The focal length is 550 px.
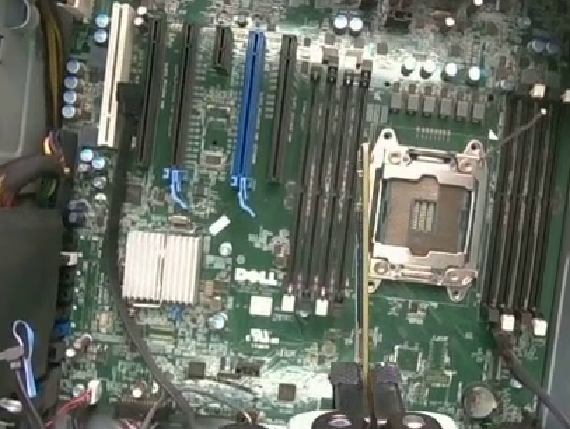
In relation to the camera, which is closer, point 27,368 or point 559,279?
point 27,368

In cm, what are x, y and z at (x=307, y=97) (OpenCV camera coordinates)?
(1.5, -7.3, 34.6)

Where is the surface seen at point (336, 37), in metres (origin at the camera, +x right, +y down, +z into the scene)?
(0.033, -0.111, 0.344)

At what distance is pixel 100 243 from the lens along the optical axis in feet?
1.179

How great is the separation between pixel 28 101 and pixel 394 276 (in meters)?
0.240

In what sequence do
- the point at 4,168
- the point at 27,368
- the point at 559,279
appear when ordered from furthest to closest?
the point at 559,279, the point at 4,168, the point at 27,368

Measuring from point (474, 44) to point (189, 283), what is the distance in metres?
0.234

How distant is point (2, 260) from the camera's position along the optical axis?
27.6cm

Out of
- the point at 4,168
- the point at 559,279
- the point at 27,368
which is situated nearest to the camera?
the point at 27,368

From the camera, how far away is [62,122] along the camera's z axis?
0.357m

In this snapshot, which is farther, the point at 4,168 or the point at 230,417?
the point at 230,417

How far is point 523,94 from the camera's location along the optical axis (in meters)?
0.321

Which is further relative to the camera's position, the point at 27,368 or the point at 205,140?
the point at 205,140

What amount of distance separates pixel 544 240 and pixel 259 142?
0.626 feet

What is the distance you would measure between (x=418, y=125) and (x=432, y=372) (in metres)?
0.158

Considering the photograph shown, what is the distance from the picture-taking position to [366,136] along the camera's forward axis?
345 millimetres

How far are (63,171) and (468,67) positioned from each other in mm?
246

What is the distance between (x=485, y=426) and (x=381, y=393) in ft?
0.829

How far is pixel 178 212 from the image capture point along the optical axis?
13.97 inches

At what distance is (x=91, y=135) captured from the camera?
354 millimetres

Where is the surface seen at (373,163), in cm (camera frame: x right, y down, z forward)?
(5.6, -3.2, 34.3)

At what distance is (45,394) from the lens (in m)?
0.341

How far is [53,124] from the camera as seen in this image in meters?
0.352
